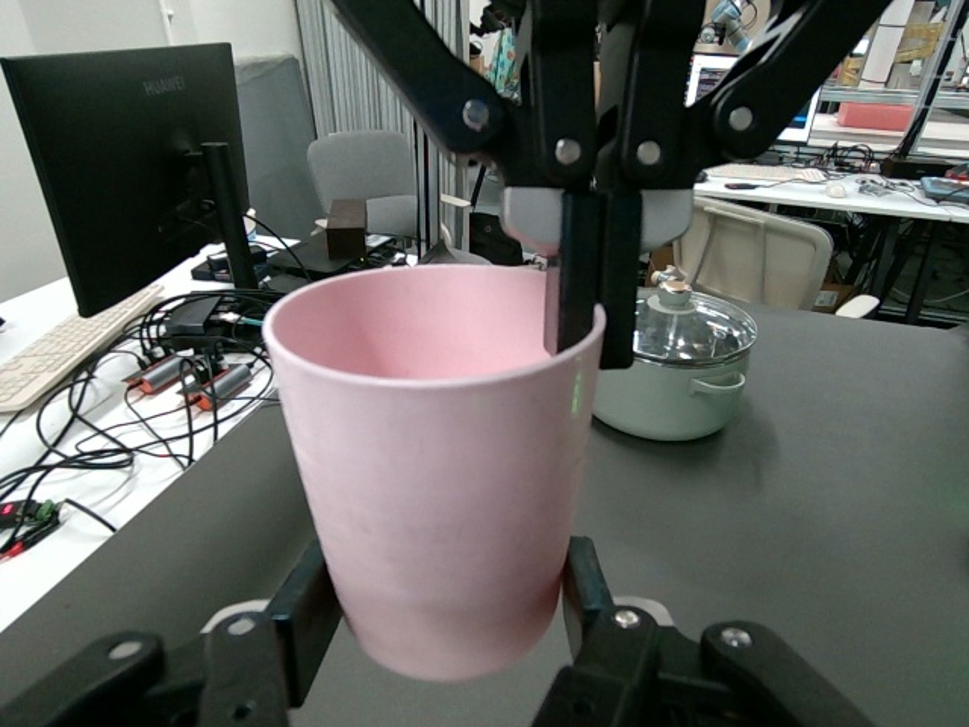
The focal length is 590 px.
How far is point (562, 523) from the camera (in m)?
0.117
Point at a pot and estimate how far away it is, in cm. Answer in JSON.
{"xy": [682, 390], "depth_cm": 75.0}
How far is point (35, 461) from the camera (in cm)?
76.3
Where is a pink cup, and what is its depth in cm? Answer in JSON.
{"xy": [439, 427], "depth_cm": 8.8}
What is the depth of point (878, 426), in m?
0.866
